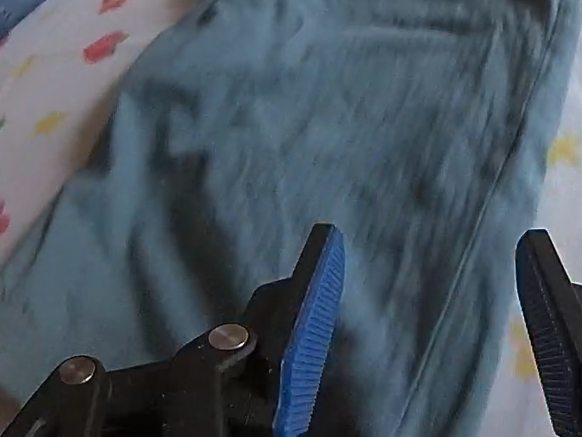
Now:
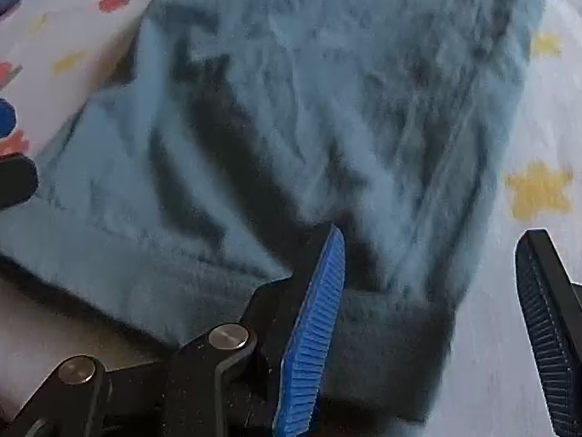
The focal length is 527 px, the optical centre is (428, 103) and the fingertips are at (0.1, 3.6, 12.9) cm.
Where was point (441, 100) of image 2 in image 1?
[442, 232]
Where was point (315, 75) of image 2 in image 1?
[303, 187]
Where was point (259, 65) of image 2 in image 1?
[241, 170]
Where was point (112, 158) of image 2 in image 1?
[88, 271]
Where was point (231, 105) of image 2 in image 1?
[211, 219]
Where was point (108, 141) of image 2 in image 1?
[83, 250]
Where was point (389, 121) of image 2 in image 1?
[384, 252]
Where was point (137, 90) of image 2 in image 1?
[113, 185]
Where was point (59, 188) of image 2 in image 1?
[34, 303]
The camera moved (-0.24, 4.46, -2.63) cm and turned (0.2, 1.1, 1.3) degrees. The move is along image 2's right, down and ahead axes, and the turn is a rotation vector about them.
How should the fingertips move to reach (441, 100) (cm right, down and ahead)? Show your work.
Same point in image 1: (442, 232)
Lens distortion: small
Without the rotation = (442, 232) rotated by (-0.2, -1.1, -1.3) degrees = (435, 234)
Parallax in y = 234 - 100 = 134 px
Pixels from centre = 234 - 103 = 131 px
Depth = (focal length * move down - pixels from centre * move ahead) / parallax = (527 * 4.46 - 131 * (-2.63)) / 134 = (2350.42 - (-344.53)) / 134 = 2694.95 / 134 = 20.1 cm
Right of the camera = (x - centre x) * depth / focal length = (441 - 428) * 20.1 / 527 = 0.5 cm
Down from the camera = (y - centre y) * depth / focal length = (100 - 103) * 20.1 / 527 = -0.1 cm
Offset = (right, down, depth) - fingertips = (0.5, -0.1, 20.1) - (0.1, 3.6, 12.9) = (0.4, -3.7, 7.2) cm
Between the fingers? no
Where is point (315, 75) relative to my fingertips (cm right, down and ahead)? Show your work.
Same point in image 1: (303, 187)
Lens distortion: small
Without the rotation = (303, 187) rotated by (-0.2, -1.1, -1.3) degrees = (294, 192)
Parallax in y = 192 - 75 = 117 px
Pixels from centre = 192 - 103 = 89 px
Depth = (focal length * move down - pixels from centre * move ahead) / parallax = (527 * 4.46 - 89 * (-2.63)) / 117 = (2350.42 - (-234.07)) / 117 = 2584.49 / 117 = 22.1 cm
Right of the camera ≈ -4.9 cm
Down from the camera ≈ -1.2 cm
Offset = (right, down, depth) - fingertips = (-4.9, -1.2, 22.1) - (0.1, 3.6, 12.9) = (-5.0, -4.8, 9.2) cm
Between the fingers? no
